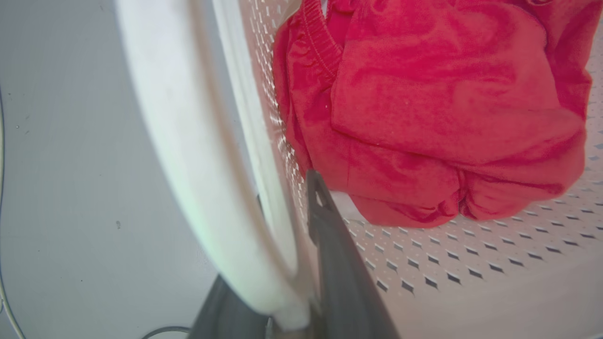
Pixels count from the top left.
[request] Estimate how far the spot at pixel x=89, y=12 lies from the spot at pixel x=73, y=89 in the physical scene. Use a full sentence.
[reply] The distance from the spot at pixel x=73, y=89 to the spot at pixel x=89, y=12 is 0.17 m.
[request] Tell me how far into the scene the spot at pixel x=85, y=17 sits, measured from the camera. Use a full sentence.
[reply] The camera depth at the spot at pixel x=85, y=17 is 0.46 m.
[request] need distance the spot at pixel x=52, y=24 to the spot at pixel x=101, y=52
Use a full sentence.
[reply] The distance of the spot at pixel x=52, y=24 from the spot at pixel x=101, y=52 is about 0.15 m.
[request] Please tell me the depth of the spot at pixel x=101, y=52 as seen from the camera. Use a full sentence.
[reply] The spot at pixel x=101, y=52 lies at roughly 0.45 m from the camera.
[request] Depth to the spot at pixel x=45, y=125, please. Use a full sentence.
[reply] The spot at pixel x=45, y=125 lies at roughly 0.45 m from the camera.
